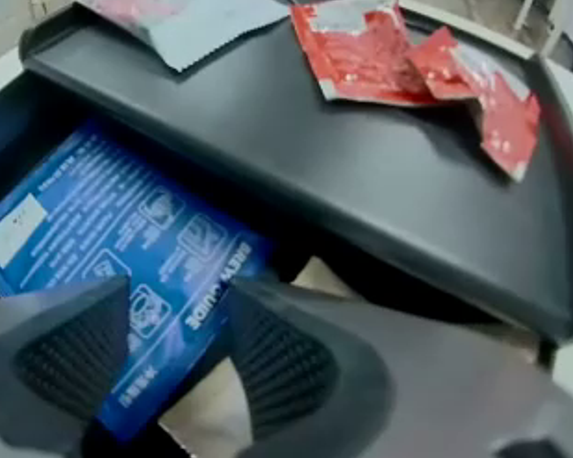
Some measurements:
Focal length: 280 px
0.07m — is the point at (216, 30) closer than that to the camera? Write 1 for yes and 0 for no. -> 0
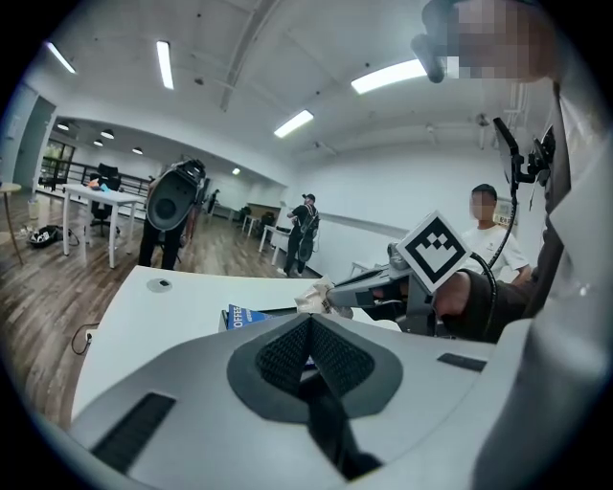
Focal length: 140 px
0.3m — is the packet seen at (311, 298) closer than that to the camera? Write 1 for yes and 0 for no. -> 1
